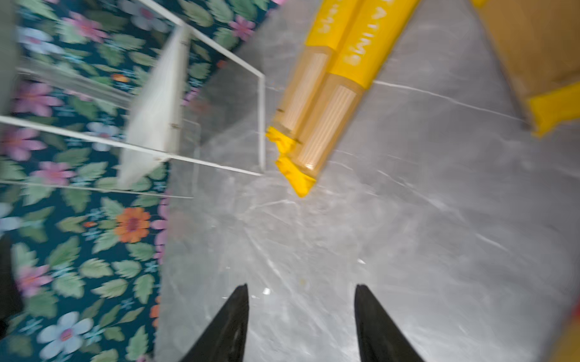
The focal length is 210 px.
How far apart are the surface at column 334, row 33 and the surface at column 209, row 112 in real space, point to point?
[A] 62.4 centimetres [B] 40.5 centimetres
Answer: B
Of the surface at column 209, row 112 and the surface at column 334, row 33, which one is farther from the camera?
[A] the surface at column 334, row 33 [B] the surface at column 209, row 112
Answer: B
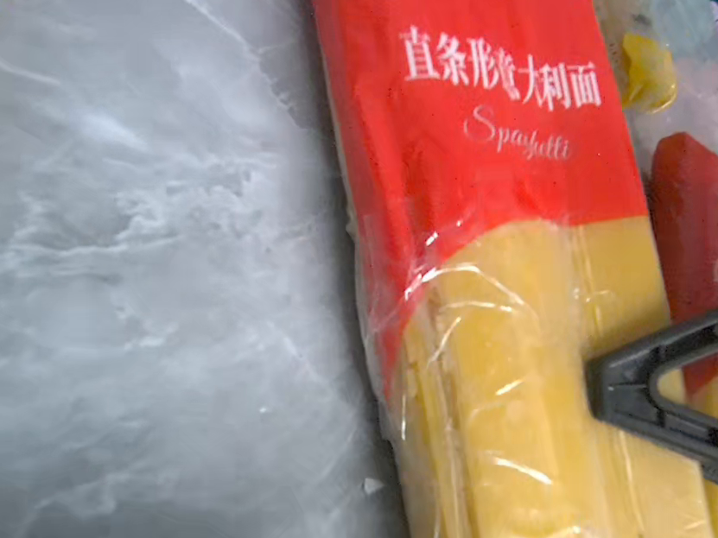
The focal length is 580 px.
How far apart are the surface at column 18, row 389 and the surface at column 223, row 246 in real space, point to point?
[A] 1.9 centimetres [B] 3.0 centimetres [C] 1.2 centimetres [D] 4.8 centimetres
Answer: D
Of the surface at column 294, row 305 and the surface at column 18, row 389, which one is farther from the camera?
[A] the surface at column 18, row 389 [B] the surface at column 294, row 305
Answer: B
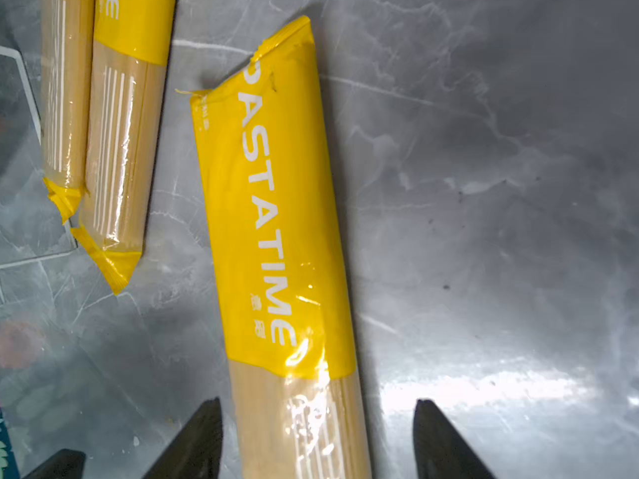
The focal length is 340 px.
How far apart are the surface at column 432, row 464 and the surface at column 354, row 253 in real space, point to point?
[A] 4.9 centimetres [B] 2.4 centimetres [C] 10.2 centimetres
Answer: C
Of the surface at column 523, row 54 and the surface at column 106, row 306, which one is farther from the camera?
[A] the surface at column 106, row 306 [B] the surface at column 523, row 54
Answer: A
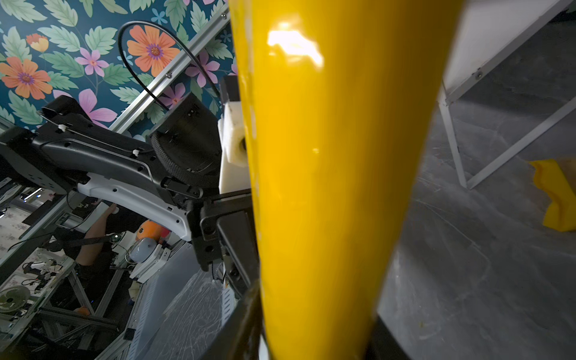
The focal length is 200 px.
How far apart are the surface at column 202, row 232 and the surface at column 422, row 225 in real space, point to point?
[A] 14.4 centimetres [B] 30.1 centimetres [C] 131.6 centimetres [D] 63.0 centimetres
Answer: B
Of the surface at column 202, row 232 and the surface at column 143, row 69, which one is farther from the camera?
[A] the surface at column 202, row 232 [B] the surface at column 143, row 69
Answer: B
